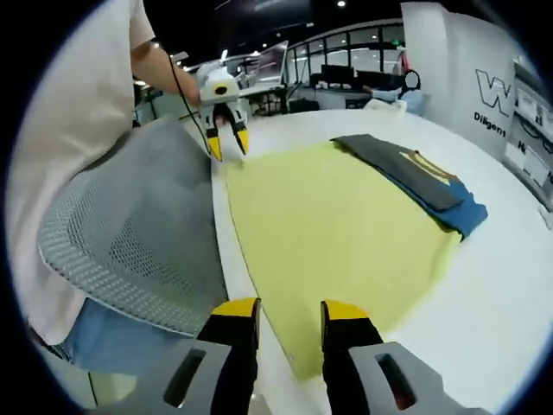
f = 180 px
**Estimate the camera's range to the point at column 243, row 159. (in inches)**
14.8 in.

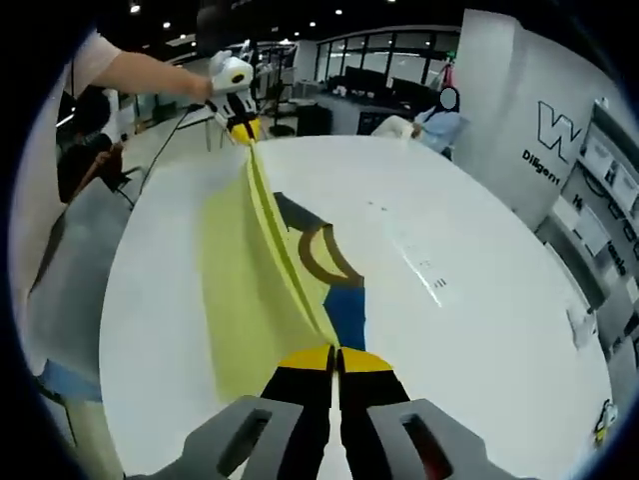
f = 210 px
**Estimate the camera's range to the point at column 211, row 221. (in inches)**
13.9 in.

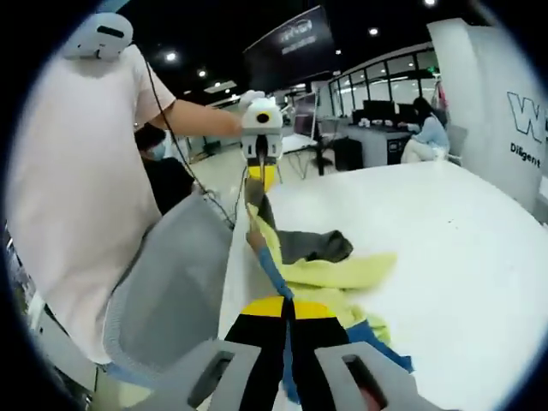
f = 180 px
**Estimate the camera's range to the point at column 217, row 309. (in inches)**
11.7 in.

